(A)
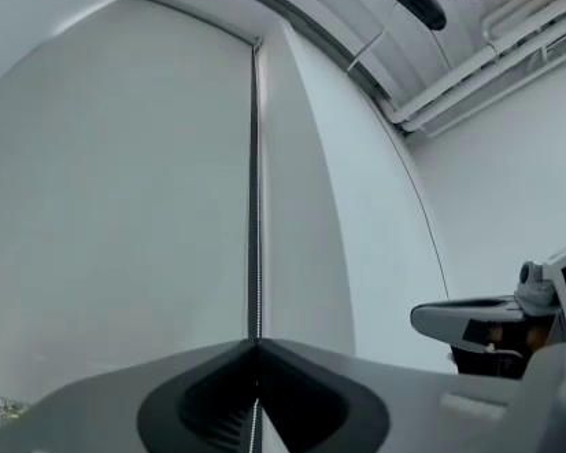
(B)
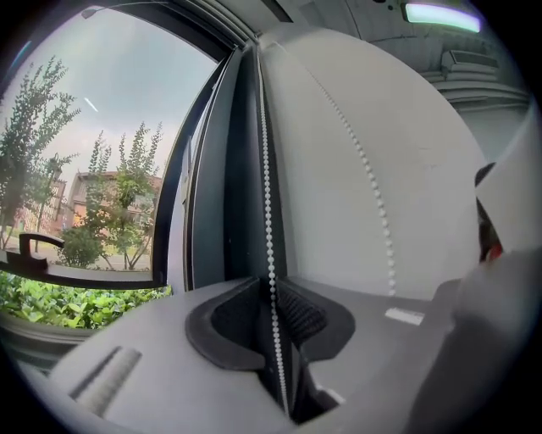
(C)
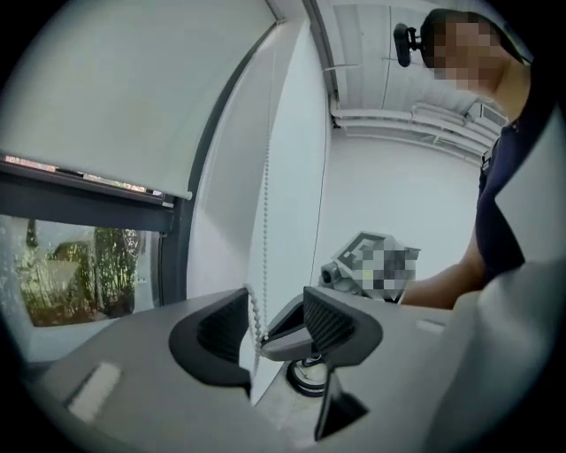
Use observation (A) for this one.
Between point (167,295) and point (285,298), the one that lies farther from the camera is point (285,298).
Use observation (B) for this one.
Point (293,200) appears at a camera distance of 13.9 centimeters.
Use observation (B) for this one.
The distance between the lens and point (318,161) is 13.1 centimeters.
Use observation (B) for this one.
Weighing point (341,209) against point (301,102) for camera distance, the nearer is point (341,209).
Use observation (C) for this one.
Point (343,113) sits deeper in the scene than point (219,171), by 90.1 centimeters.
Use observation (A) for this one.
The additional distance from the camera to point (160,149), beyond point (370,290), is 9.8 centimeters.
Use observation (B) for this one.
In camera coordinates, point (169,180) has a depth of 21.2 centimeters.
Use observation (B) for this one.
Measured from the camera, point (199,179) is 12.2 centimeters away.
